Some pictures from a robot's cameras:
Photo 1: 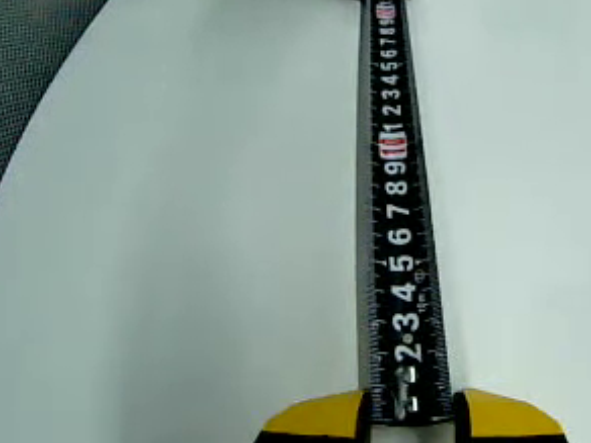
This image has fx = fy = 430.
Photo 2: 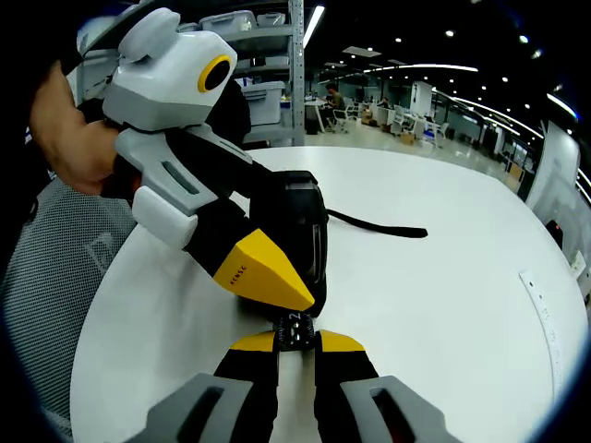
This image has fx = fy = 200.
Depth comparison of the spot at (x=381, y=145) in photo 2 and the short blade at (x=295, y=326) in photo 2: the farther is the spot at (x=381, y=145) in photo 2.
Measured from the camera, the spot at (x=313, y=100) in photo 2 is 309.1 cm away.
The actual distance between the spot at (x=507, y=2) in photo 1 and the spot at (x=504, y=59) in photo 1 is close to 5.9 cm.
